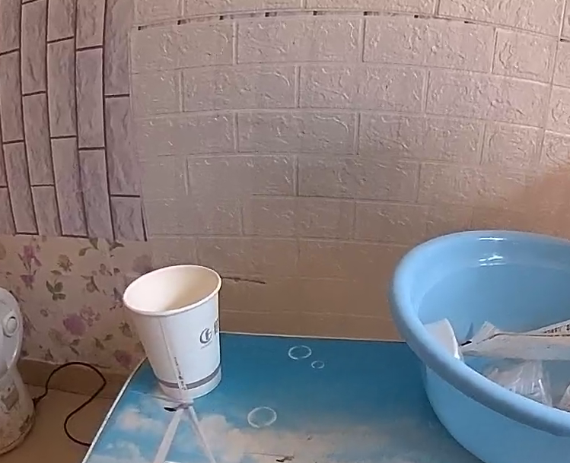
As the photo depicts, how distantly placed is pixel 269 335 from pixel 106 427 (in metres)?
0.169

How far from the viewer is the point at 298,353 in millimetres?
391

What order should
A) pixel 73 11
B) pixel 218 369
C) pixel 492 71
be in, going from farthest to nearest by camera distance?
pixel 73 11
pixel 492 71
pixel 218 369

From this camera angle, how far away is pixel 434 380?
0.893 ft

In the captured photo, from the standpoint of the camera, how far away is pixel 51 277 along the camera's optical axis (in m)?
1.008

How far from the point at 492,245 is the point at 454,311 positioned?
7.3 centimetres

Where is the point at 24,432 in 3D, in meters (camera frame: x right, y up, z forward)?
(-0.684, -0.443, 0.969)

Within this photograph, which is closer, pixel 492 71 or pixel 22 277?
pixel 492 71

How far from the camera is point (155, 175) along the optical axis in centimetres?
85.1

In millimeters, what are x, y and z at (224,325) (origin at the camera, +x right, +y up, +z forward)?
(-127, -188, 951)

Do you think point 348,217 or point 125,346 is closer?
point 348,217

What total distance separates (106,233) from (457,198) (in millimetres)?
682

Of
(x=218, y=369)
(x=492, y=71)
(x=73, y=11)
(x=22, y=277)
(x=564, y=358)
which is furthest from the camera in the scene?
(x=22, y=277)

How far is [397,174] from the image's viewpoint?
754mm

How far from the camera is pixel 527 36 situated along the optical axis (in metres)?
0.615

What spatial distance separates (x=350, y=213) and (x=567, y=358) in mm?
572

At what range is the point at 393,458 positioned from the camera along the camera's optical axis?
0.903 feet

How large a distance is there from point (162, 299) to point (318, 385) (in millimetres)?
141

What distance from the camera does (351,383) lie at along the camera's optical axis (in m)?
0.350

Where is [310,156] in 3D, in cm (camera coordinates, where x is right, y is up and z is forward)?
(4.0, 12.6, 77.7)

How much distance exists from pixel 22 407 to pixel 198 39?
907 mm

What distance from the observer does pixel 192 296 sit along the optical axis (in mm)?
364

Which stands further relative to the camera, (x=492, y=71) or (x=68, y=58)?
(x=68, y=58)
